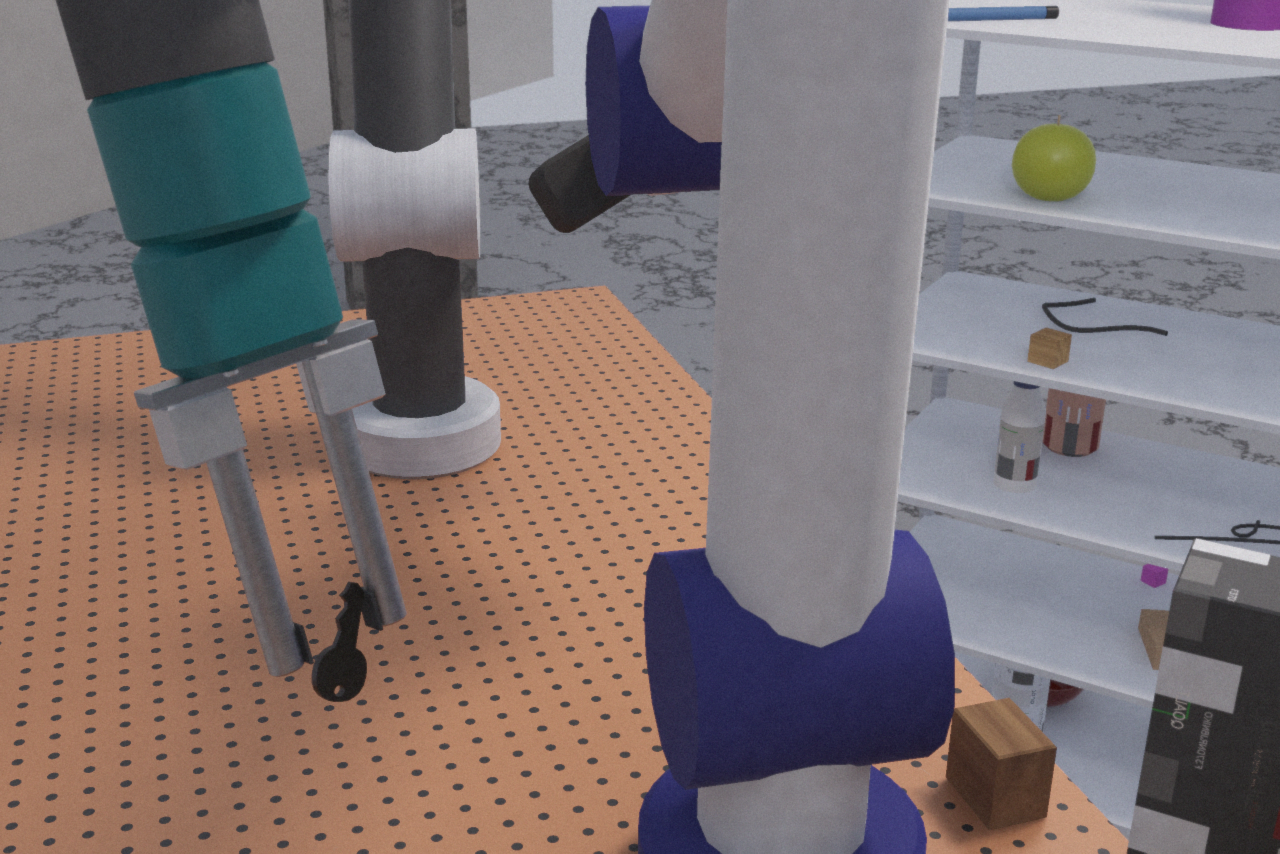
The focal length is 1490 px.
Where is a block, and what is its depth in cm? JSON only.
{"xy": [1000, 763], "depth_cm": 62.9}
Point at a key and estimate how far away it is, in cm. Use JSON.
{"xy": [343, 653], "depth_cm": 53.6}
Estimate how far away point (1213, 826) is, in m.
0.475
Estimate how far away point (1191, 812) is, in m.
0.477
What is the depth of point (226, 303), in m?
0.482
